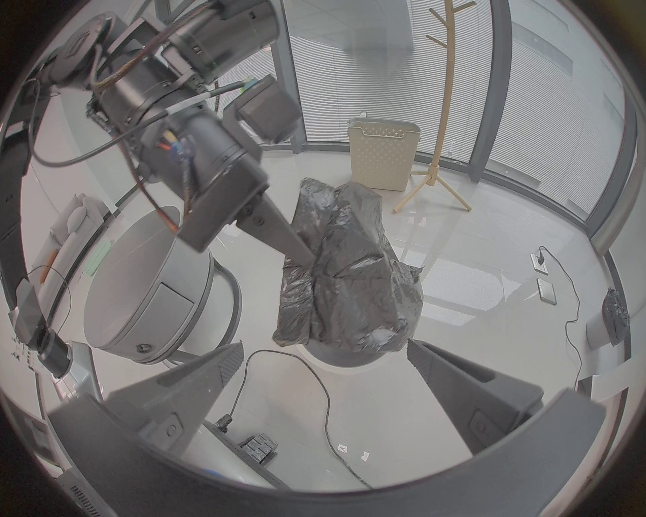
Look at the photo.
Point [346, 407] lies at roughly 15.2 in from the camera.
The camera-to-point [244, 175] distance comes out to 2.6 in.
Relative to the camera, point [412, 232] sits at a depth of 28.7 in.
